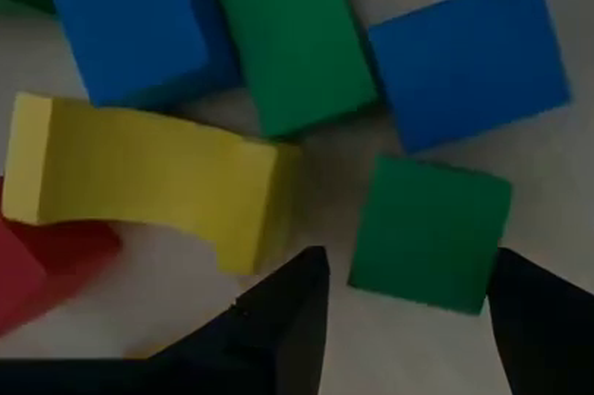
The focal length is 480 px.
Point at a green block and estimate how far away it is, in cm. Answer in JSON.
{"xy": [436, 209], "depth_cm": 8.8}
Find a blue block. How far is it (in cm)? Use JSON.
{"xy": [468, 57], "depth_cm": 9.0}
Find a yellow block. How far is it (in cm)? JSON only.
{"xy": [104, 164], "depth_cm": 11.1}
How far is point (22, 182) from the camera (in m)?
0.103
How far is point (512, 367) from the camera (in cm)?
9.1
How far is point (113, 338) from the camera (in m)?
0.135
